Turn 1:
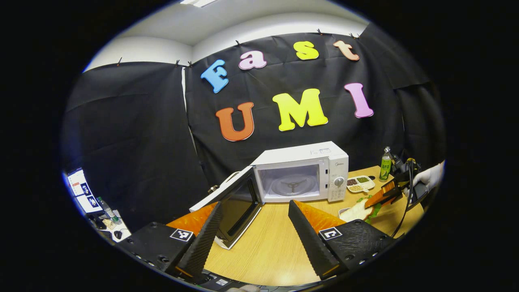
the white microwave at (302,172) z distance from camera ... 25.4 inches.
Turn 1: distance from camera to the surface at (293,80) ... 29.6 inches.
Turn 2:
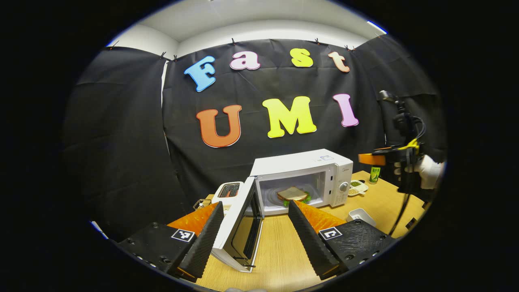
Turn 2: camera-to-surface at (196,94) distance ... 29.7 inches.
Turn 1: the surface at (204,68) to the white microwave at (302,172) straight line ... 47.1 inches.
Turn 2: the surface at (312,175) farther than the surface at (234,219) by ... 14.7 inches.
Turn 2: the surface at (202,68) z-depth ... 28.9 inches.
